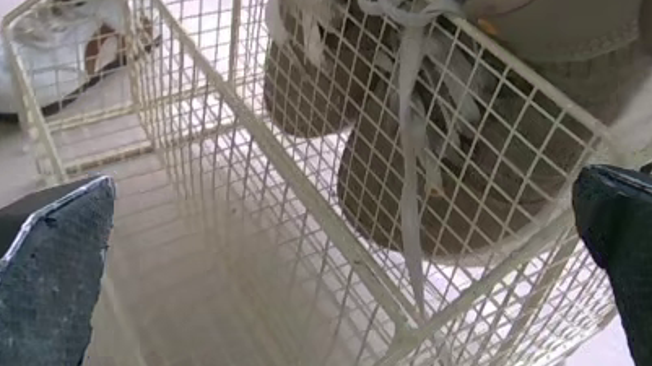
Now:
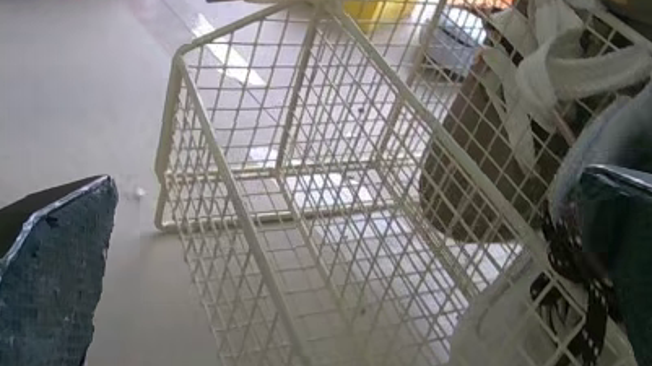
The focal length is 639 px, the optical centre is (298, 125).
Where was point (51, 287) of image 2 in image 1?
on the gripper
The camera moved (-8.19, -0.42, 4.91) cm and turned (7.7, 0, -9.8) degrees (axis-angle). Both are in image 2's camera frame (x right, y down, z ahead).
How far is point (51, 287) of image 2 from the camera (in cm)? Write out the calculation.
In image 1: it moves with the camera, so can't triangulate
Depth ~ 7.8 cm
